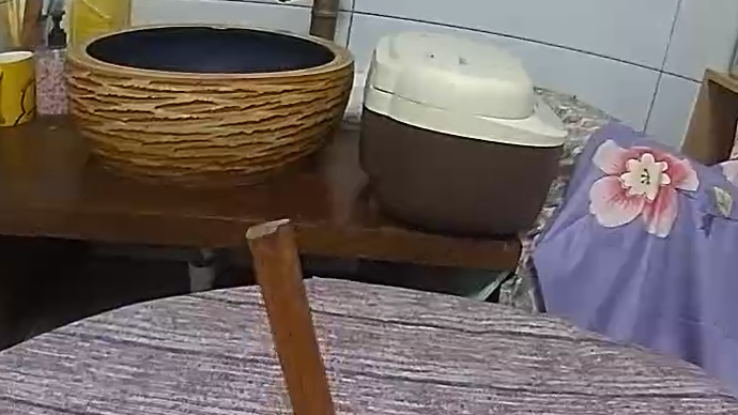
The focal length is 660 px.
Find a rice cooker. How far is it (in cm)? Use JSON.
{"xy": [456, 137], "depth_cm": 64.4}
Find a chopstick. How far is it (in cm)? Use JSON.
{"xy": [298, 359], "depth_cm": 16.6}
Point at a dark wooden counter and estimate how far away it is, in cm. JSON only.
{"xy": [113, 213], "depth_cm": 65.4}
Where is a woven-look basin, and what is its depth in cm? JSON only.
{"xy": [211, 93], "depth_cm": 64.1}
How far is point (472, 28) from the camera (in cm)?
105.7
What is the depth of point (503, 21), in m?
1.058
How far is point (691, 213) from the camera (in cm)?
74.1
